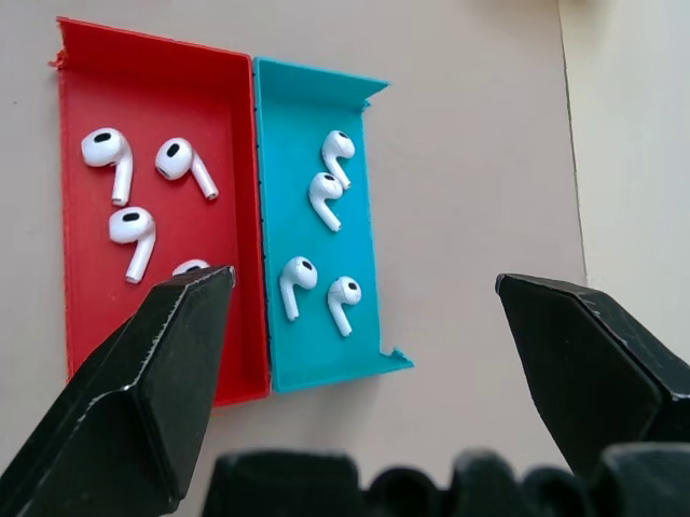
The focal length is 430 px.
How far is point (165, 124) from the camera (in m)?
0.194
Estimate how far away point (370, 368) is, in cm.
20.7
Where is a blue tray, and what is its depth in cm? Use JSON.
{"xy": [313, 227], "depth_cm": 22.5}
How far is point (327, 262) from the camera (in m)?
0.226
